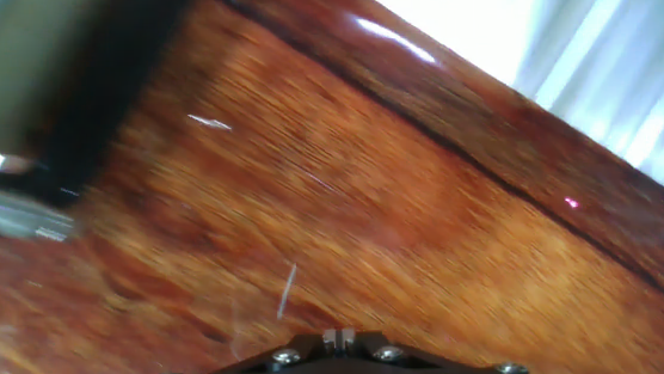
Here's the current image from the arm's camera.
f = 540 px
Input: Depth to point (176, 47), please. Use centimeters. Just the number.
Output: 37.5
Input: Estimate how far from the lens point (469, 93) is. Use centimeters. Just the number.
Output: 40.0
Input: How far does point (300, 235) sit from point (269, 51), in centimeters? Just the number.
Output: 13.8
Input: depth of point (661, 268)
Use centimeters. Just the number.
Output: 39.4
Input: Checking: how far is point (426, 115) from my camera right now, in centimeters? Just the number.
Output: 40.0
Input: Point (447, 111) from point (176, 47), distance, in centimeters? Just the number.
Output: 19.8
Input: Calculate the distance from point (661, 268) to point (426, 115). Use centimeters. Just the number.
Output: 20.7
